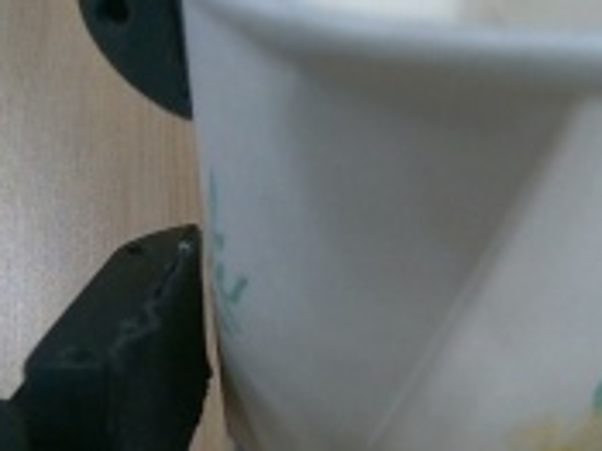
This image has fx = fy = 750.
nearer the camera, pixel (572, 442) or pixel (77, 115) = Pixel (572, 442)
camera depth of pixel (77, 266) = 192 millimetres
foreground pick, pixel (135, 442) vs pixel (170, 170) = Pixel (135, 442)
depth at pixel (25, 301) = 189 millimetres
